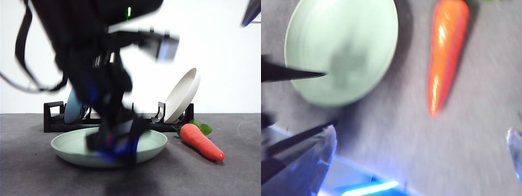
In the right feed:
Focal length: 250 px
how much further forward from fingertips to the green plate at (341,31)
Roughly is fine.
Approx. 28 centimetres.
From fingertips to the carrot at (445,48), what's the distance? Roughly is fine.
I'd put it at 18 centimetres.
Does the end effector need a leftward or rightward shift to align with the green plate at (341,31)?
Left, that's it.
